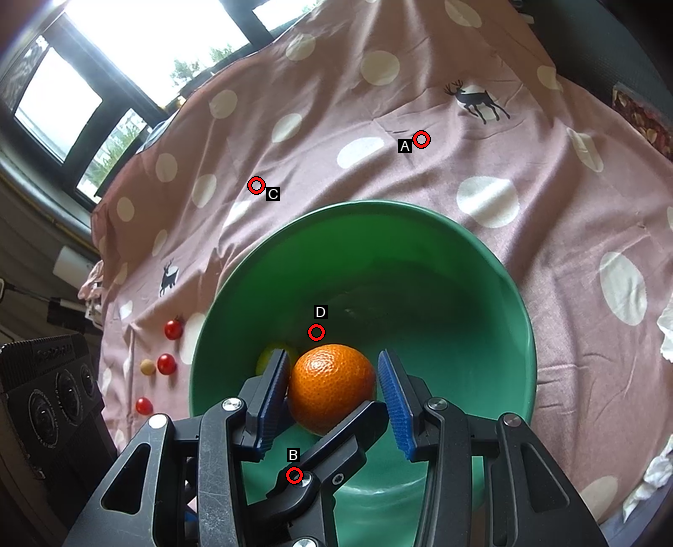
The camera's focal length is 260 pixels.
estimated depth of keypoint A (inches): 10.9
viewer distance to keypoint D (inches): 8.4
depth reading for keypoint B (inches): 2.8
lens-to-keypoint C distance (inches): 14.5
